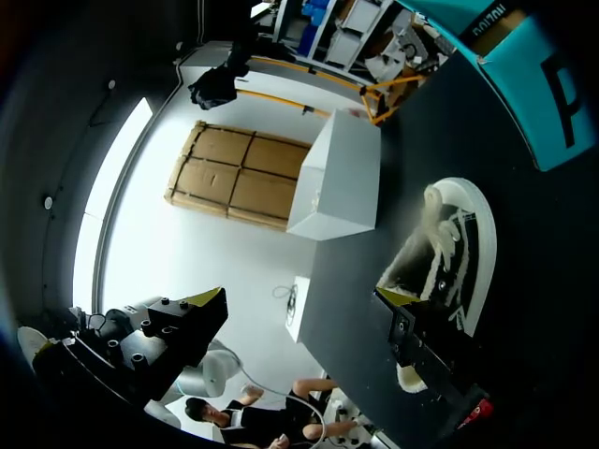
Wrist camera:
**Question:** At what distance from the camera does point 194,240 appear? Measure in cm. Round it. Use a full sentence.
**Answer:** The z-distance from the camera to point 194,240 is 147 cm.

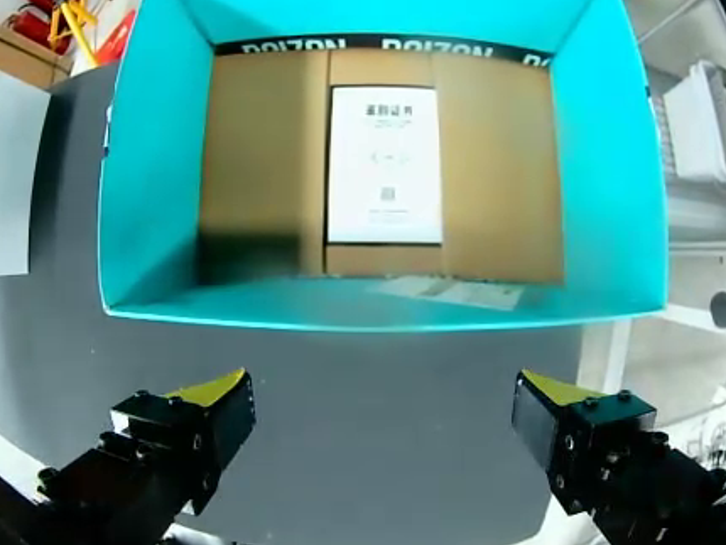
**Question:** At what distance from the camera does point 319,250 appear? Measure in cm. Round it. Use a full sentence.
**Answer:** The z-distance from the camera to point 319,250 is 35 cm.

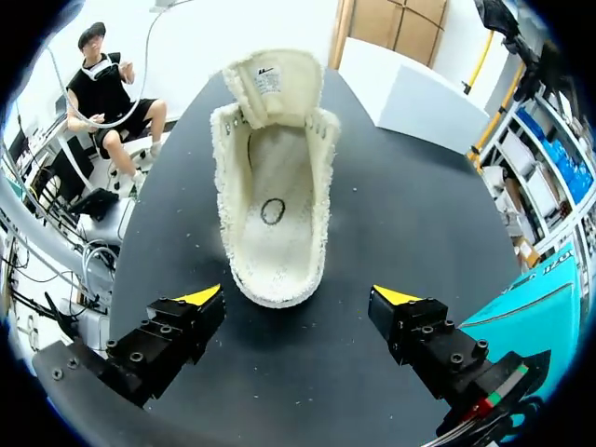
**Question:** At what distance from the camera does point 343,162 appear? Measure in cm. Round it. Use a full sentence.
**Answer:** The z-distance from the camera to point 343,162 is 25 cm.

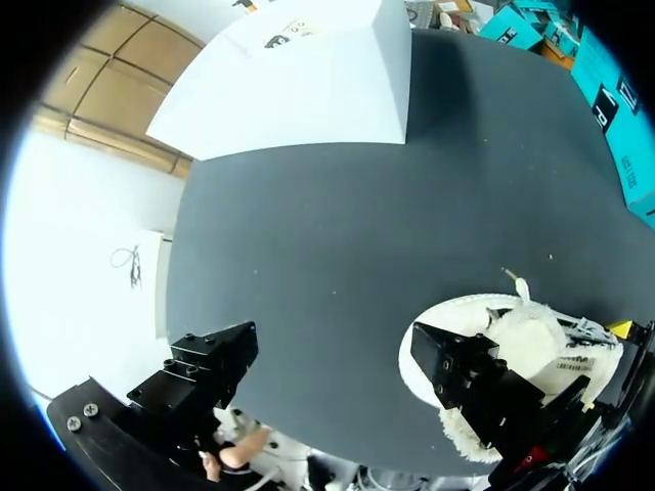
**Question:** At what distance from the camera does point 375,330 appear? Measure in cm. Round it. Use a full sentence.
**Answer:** The z-distance from the camera to point 375,330 is 19 cm.

